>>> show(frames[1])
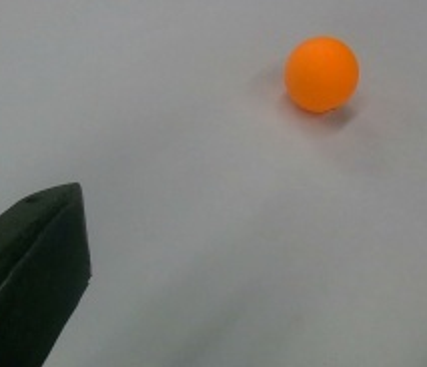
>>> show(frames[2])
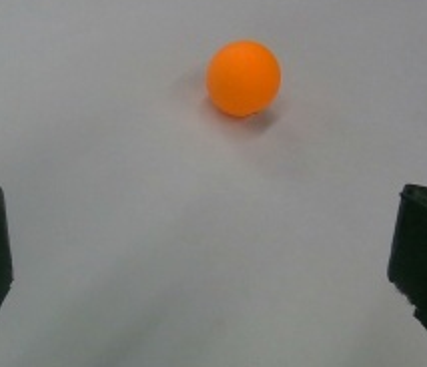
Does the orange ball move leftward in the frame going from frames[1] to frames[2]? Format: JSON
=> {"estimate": "yes"}
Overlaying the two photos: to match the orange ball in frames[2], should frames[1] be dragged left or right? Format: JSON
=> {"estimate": "left"}
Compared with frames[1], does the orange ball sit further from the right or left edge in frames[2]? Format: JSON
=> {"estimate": "right"}
